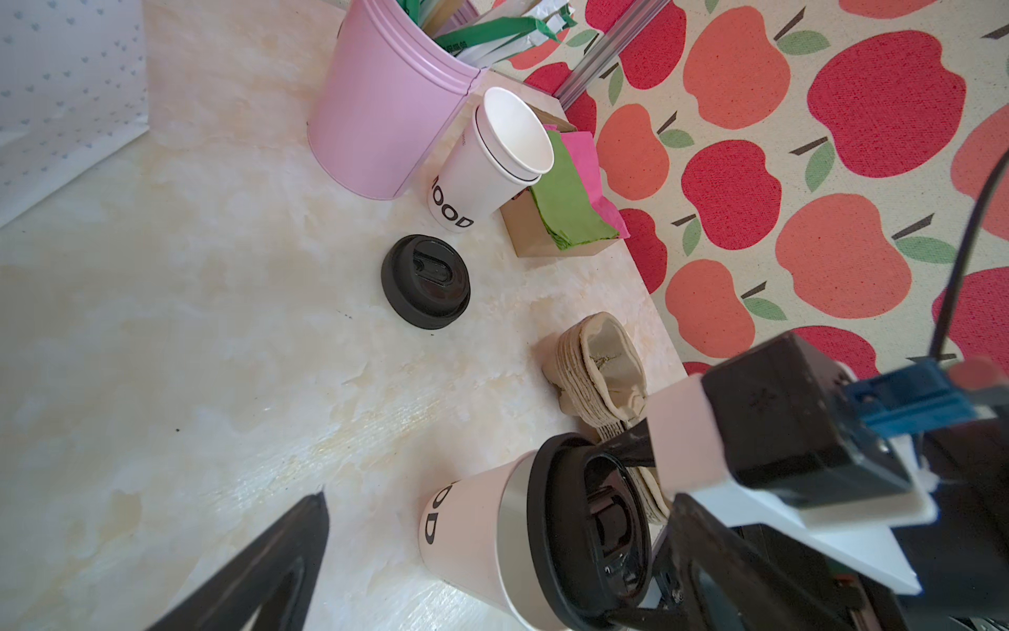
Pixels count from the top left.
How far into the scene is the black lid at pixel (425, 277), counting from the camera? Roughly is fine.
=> 13 in.
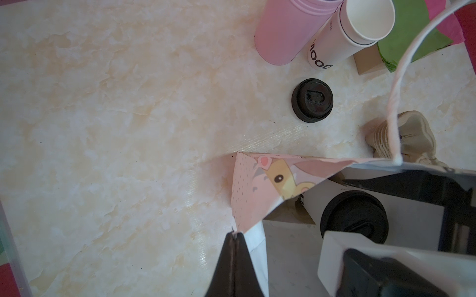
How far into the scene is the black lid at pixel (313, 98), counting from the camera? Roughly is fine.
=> 14 in.
